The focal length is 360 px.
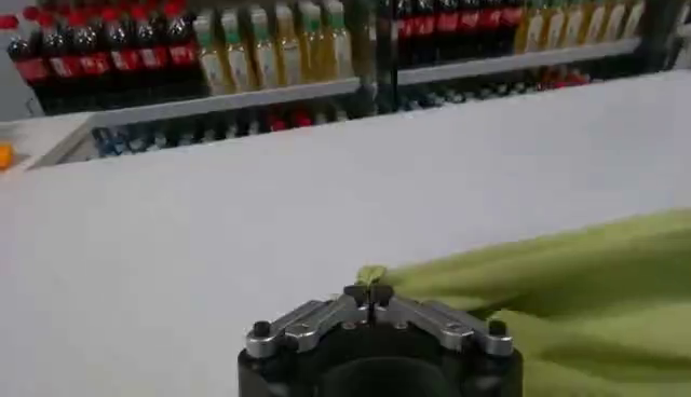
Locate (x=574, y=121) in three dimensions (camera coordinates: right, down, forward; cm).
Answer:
(34.5, -12.4, 53.4)

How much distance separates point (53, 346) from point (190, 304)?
93 millimetres

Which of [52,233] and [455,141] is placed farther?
[455,141]

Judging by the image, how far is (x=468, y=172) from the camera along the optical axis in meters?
0.427

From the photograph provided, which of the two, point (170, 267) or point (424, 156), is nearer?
point (170, 267)

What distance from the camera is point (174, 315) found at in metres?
0.268

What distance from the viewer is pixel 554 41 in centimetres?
116.1

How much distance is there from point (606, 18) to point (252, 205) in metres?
1.379

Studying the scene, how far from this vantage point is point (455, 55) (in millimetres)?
1122

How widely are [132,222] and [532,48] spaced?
1.262 meters

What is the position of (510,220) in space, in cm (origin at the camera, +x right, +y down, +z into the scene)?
(15.7, 1.7, 34.1)

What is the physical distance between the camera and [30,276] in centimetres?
31.6

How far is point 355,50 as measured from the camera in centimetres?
102.8

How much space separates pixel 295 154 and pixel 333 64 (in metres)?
0.652

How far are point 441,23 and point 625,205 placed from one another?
89.0 cm

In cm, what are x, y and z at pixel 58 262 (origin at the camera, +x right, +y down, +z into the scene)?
(-26.8, 5.6, 32.9)

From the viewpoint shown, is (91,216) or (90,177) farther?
(90,177)

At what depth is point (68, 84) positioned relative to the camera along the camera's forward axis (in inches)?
36.25

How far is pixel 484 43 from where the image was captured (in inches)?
44.23

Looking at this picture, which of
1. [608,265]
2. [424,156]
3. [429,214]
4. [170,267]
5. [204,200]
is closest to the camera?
[608,265]

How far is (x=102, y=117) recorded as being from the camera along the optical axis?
93.3 centimetres

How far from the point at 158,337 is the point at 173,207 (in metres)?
0.182

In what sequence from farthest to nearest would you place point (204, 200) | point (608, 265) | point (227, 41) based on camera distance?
point (227, 41), point (204, 200), point (608, 265)
